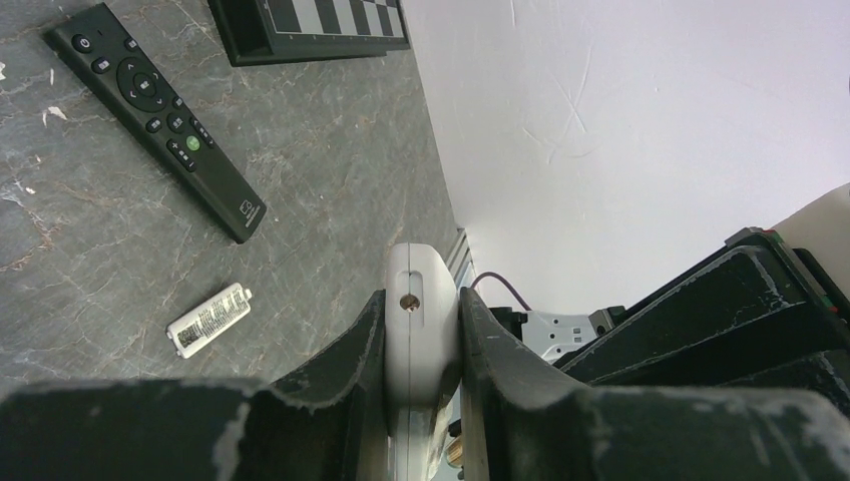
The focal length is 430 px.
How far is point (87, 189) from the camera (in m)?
0.220
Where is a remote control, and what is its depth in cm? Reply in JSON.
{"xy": [92, 44], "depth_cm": 21.7}
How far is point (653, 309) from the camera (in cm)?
14.7
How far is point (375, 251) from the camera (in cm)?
50.9
